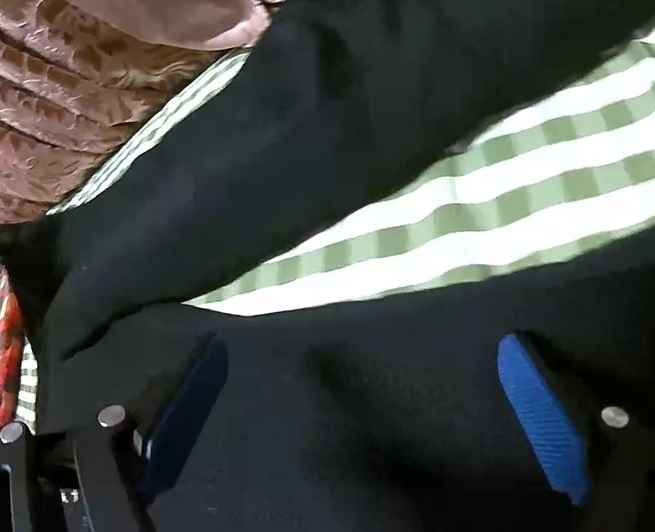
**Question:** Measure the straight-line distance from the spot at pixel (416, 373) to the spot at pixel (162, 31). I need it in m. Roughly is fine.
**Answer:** 0.36 m.

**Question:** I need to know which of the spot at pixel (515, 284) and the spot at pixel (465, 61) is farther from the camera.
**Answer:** The spot at pixel (465, 61).

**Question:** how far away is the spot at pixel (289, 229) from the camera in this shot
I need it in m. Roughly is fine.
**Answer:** 0.20 m.

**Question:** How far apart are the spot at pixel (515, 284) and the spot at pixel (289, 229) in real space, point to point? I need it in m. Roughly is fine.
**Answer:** 0.12 m.

